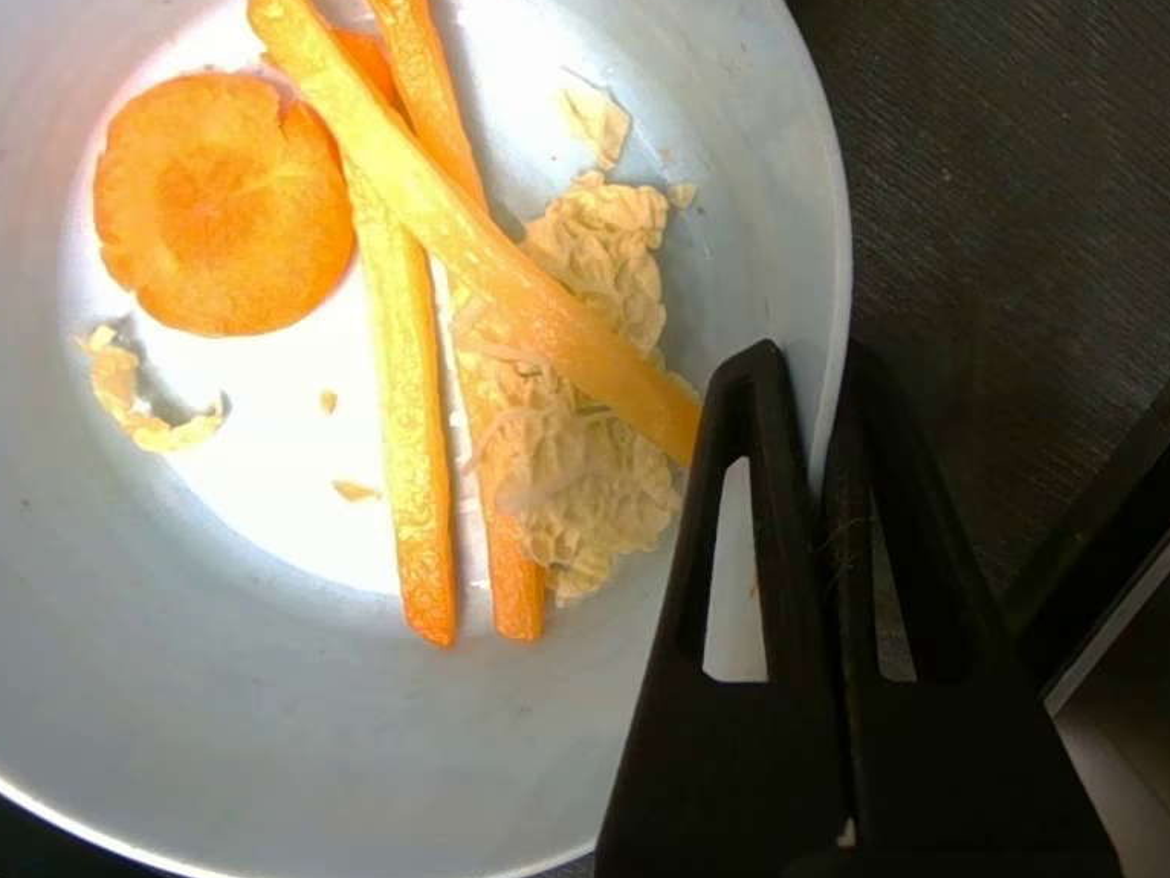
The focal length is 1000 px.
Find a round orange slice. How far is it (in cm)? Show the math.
Pixel: (219, 206)
Edges: (197, 73), (245, 334)
Size in the image = √((245 − 197)² + (334 − 73)²) = 265 px
Actual size ≈ 3.7 cm
Depth = focal length × actual size ÷ size in the image = 1000 × 3.7 ÷ 265 = 14.0 cm
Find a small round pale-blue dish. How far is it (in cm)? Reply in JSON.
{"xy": [12, 588], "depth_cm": 13.1}
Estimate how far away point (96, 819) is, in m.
0.12
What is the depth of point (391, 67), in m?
0.14
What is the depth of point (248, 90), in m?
0.14
